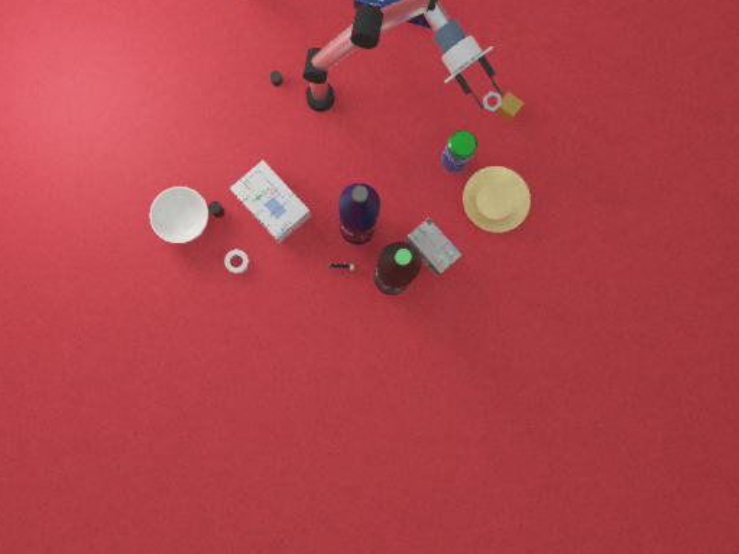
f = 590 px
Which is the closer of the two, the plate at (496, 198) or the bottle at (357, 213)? bottle
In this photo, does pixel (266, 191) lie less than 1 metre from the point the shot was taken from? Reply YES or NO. NO
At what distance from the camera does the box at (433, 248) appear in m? 1.38
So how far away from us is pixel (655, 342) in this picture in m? 1.45
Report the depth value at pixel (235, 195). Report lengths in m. 1.46
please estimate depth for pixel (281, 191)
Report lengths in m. 1.40
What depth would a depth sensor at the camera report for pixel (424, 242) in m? 1.38
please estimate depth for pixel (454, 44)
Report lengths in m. 1.29
